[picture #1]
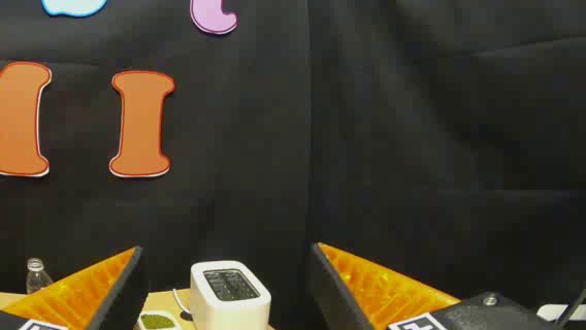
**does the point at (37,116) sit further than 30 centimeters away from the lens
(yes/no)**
yes

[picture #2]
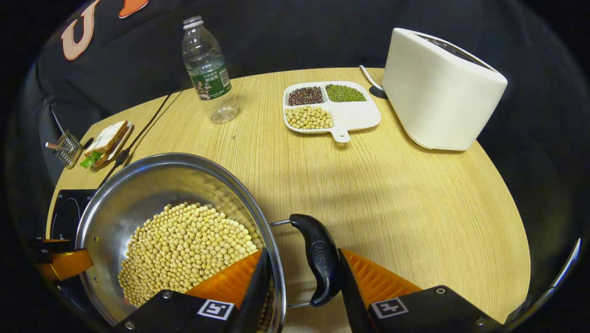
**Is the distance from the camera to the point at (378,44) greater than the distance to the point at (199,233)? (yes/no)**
yes

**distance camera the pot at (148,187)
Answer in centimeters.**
about 19.8 centimeters

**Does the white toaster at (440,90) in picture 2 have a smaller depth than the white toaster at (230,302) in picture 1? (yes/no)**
yes

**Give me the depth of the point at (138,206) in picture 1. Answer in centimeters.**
about 76.0 centimeters

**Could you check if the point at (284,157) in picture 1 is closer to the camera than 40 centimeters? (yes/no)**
no

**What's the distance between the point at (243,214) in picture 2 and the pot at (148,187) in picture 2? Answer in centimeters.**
about 13.5 centimeters

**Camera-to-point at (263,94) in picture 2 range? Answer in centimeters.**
about 40.6 centimeters

